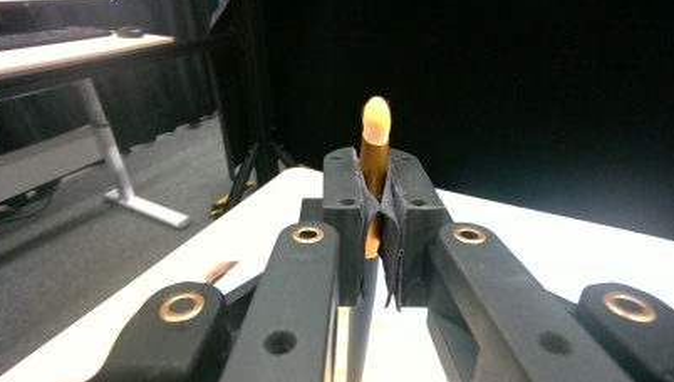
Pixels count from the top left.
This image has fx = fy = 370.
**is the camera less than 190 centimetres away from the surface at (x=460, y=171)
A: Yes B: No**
A: Yes

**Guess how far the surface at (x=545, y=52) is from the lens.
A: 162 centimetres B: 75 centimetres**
B: 75 centimetres

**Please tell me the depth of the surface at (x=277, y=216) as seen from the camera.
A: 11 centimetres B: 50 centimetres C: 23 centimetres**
B: 50 centimetres

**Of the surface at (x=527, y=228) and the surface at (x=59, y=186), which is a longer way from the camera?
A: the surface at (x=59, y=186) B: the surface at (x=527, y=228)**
A: the surface at (x=59, y=186)

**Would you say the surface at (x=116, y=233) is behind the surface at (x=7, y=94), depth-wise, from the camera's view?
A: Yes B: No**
A: Yes

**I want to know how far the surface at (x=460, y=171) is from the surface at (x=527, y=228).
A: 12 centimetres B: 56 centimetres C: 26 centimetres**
B: 56 centimetres

